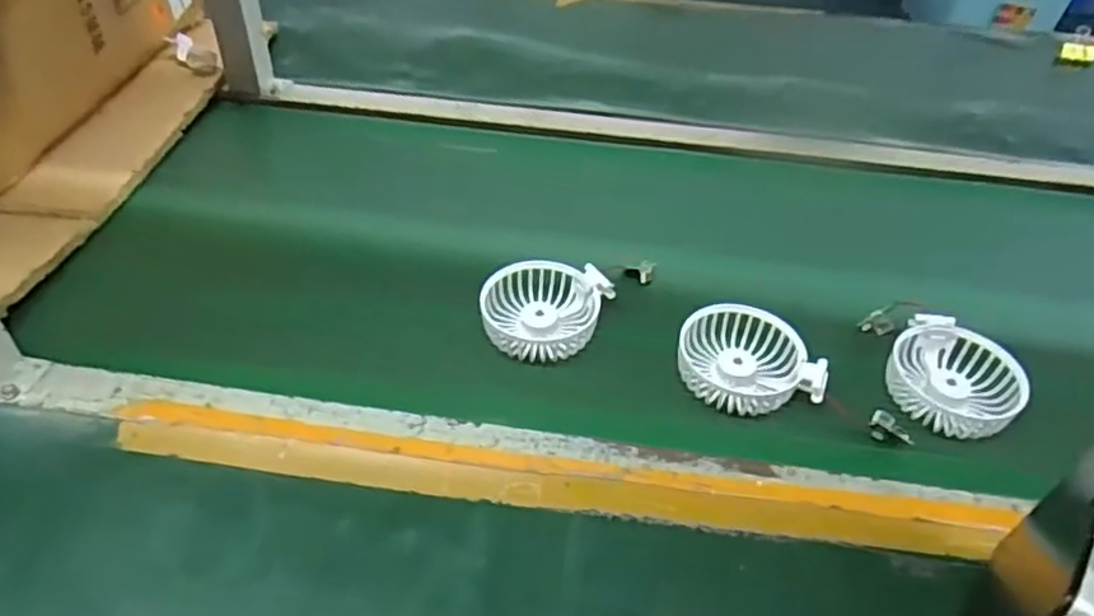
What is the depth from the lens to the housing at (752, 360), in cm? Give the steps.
Edge pixels: (677, 360), (828, 360)
True size across the view: about 11.0 cm
Apparent size = 828 - 677 = 151 px
Focal length: about 740 px
Depth = focal length * true size / apparent size = 740 * 11.0 / 151 = 53.9 cm
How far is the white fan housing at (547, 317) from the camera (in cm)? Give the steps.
Edge pixels: (478, 294), (615, 294)
True size across the view: about 10.6 cm
Apparent size = 615 - 478 = 137 px
Depth = focal length * true size / apparent size = 740 * 10.6 / 137 = 57.3 cm
